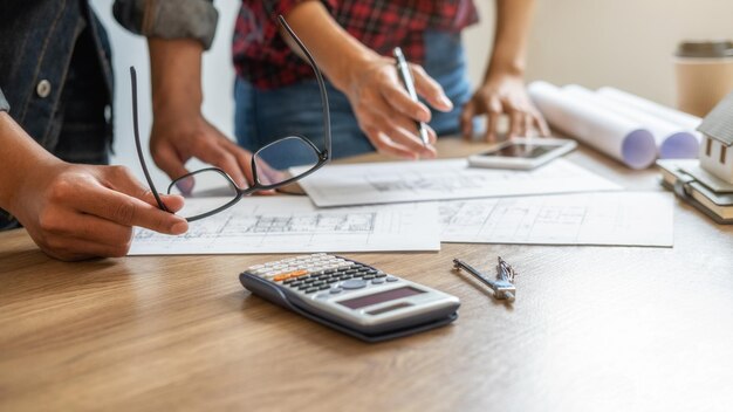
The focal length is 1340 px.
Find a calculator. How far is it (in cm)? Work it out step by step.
Location: (351, 295)
Endpoints: (241, 274), (457, 316)
Span in the image = √((457 − 241)² + (316 − 274)²) = 220 px
Actual span ≈ 15.6 cm
Distance from the camera = focal length × actual span ÷ span in the image = 1340 × 15.6 ÷ 220 = 95.0 cm
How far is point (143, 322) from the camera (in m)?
0.965
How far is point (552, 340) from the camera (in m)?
0.923
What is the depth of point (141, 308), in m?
0.989
